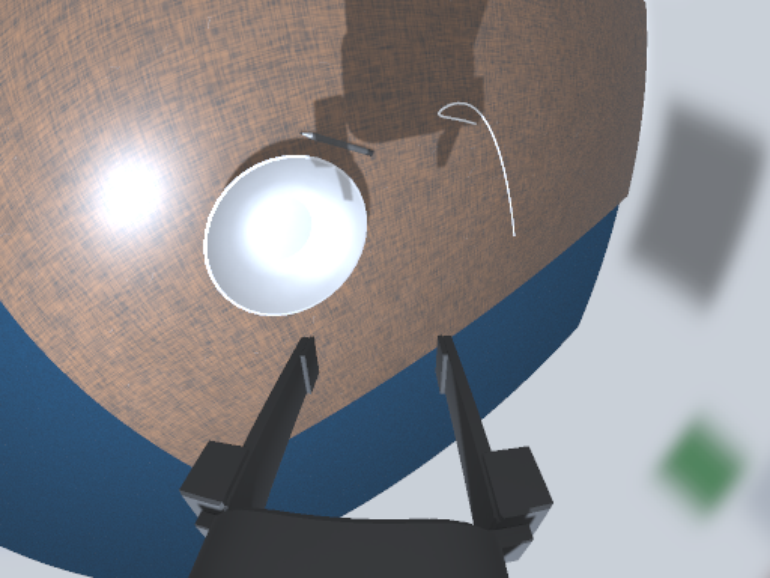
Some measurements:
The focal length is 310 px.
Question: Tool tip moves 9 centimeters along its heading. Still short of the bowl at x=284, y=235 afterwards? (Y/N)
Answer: Y

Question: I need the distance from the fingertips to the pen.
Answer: 25.2 centimeters

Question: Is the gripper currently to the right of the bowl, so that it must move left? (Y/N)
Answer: Y

